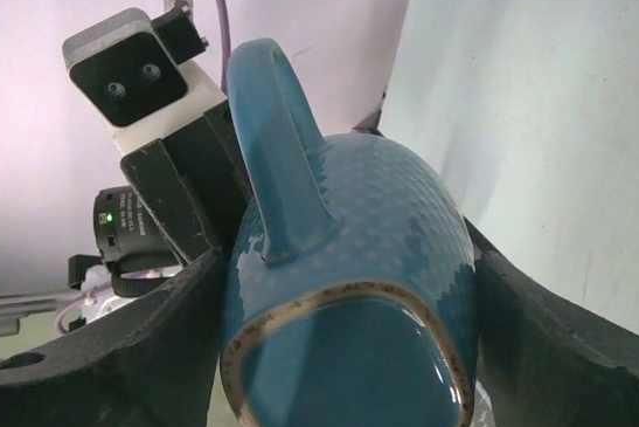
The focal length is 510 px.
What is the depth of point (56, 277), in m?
0.79
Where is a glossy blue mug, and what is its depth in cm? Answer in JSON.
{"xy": [349, 344], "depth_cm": 10.8}
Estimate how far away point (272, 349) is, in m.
0.11
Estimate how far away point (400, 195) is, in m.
0.13
